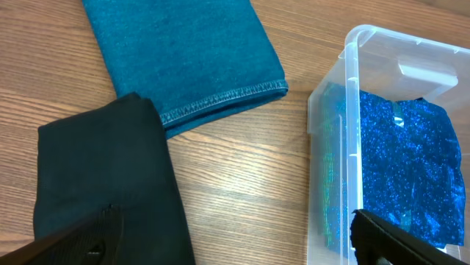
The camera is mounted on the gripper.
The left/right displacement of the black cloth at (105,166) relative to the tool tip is fourteen centimetres left.
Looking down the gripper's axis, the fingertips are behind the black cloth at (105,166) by fourteen centimetres.
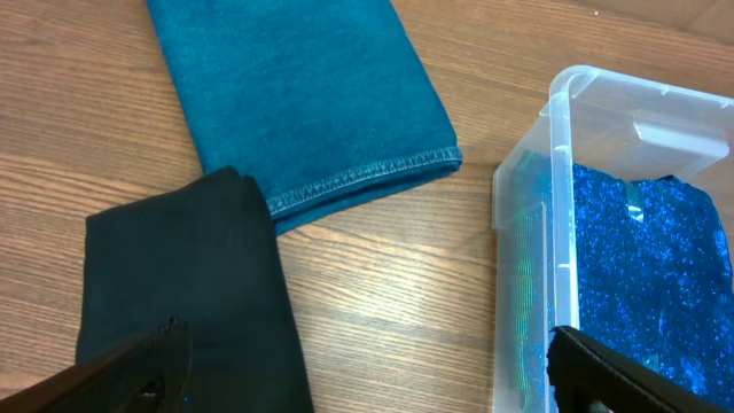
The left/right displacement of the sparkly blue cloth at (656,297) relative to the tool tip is twenty-four centimetres right.
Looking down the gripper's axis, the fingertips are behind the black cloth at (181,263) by fifteen centimetres.
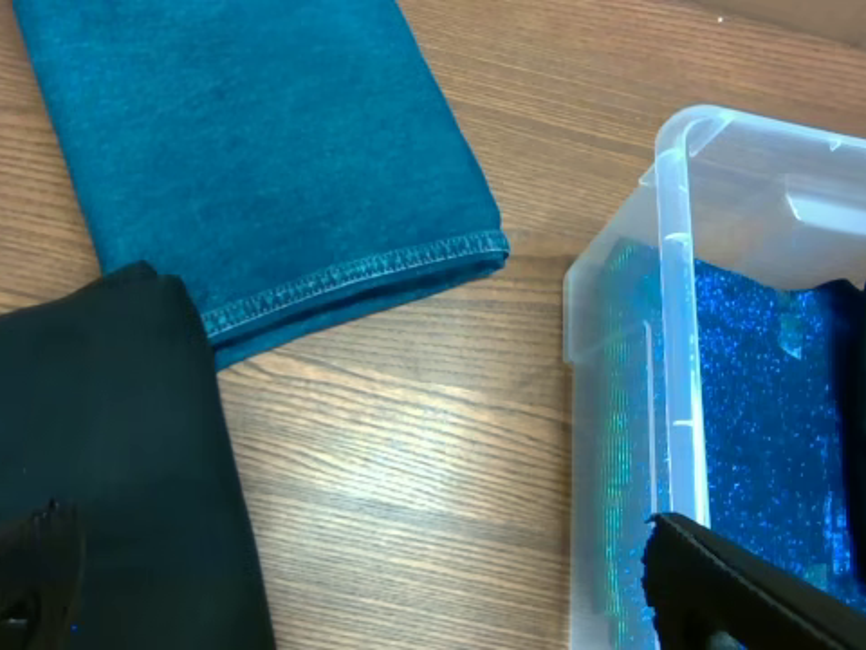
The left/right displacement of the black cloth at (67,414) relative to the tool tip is thirteen centimetres left.
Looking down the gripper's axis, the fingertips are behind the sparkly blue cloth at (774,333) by twenty-two centimetres.
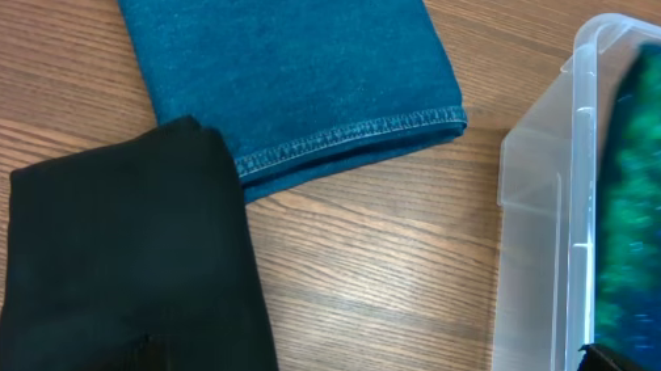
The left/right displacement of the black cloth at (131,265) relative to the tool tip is fourteen centimetres left.
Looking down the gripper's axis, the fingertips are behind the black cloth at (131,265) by fourteen centimetres.
